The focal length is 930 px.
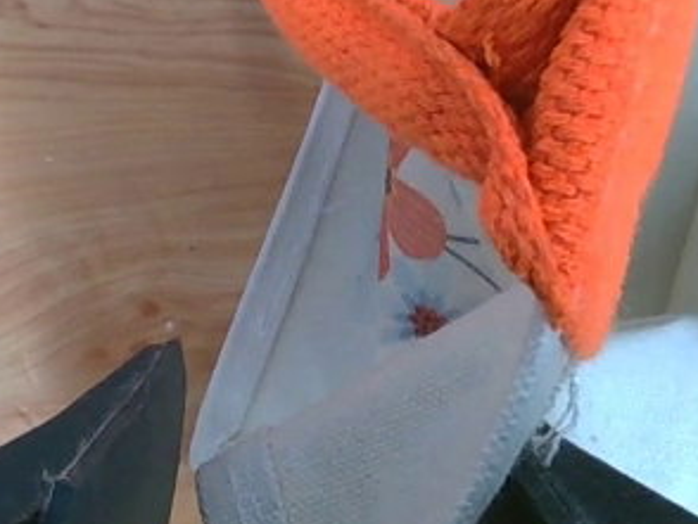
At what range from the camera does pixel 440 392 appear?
99mm

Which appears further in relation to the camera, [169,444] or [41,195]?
[41,195]

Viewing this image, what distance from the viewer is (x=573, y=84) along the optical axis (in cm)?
8.3

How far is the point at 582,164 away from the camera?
8.4 cm

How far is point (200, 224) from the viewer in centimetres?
26.3

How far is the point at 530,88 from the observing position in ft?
0.292

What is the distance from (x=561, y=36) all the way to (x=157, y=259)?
19.0 centimetres

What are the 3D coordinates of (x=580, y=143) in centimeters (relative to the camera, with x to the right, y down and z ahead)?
(2.1, -1.1, 8.4)

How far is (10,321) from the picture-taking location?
0.246m

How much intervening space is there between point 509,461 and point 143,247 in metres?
0.178

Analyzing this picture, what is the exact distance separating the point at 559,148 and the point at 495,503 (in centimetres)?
4.3

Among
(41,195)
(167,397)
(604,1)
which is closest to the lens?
(604,1)

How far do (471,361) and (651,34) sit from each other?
0.037 m

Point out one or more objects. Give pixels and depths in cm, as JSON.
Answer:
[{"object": "handle", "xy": [495, 65], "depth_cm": 8.9}]

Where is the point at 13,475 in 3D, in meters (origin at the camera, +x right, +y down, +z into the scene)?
(-0.033, 0.021, 0.091)

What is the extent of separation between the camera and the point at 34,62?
0.836 ft

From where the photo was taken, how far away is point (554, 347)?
9.1cm

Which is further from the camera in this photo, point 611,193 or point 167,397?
point 167,397
